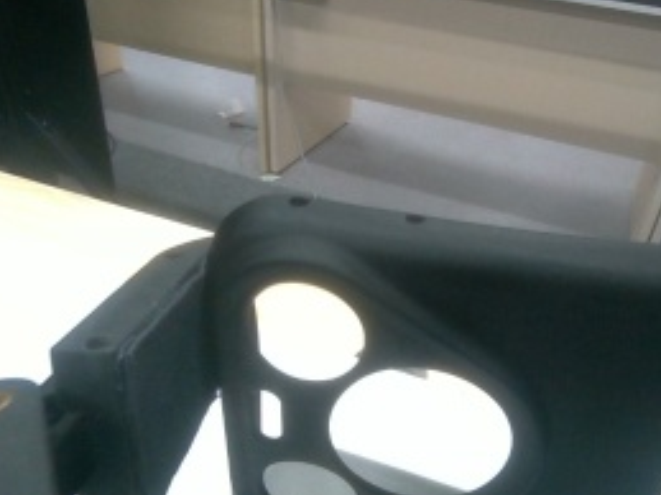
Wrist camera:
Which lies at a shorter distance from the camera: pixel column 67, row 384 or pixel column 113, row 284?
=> pixel column 67, row 384
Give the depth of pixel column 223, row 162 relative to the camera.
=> 6.3 feet
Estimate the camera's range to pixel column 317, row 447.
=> 0.3 feet
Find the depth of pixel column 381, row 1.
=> 4.6 feet
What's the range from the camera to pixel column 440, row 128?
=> 7.3 feet
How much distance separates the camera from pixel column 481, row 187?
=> 6.0 feet
